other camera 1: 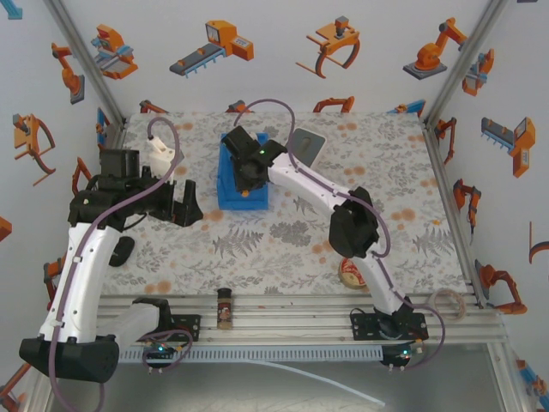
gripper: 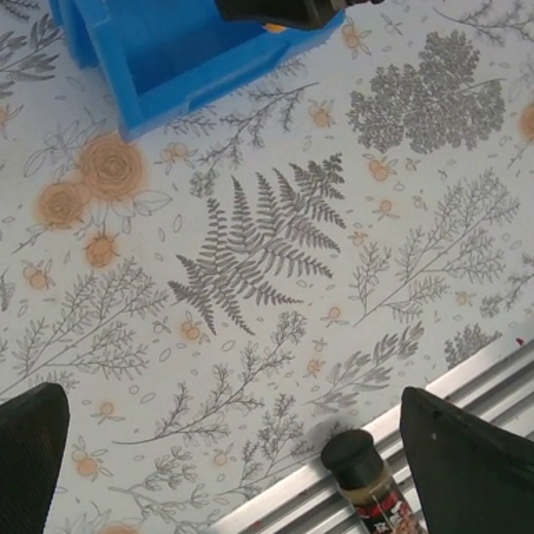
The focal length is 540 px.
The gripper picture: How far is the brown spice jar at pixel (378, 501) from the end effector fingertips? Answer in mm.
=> 275 mm
